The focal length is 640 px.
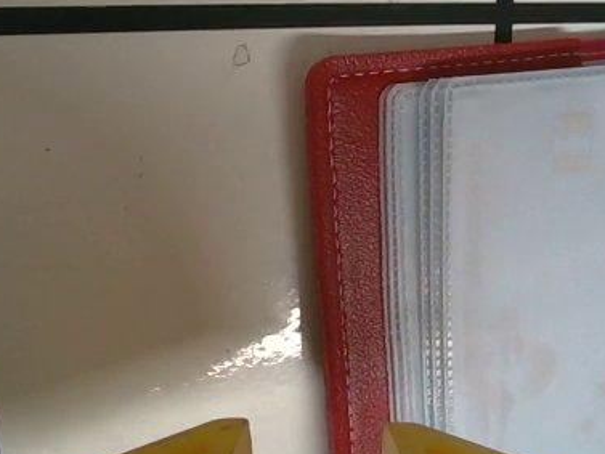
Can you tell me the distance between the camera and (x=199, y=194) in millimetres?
108

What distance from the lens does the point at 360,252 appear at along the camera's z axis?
0.377ft

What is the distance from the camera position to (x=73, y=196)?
0.333 feet

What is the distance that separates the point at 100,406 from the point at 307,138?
0.059m

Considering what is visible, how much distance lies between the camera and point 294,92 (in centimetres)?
10.9

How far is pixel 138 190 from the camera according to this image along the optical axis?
4.12 inches

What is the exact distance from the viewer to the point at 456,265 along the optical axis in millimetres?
119

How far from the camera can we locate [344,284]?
0.116 metres

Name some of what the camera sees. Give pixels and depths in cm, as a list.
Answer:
- wallet (342, 315): 11.7 cm

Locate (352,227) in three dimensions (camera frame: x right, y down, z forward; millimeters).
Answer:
(9, 0, 114)

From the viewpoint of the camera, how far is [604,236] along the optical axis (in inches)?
5.14

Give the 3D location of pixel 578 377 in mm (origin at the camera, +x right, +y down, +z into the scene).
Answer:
(60, 33, 137)

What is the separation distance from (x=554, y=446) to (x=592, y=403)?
0.51 inches

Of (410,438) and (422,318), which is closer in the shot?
(410,438)

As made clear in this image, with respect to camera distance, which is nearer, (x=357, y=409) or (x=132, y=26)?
(x=132, y=26)

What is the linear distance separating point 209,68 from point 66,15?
0.075 feet

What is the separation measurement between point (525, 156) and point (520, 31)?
0.083 ft
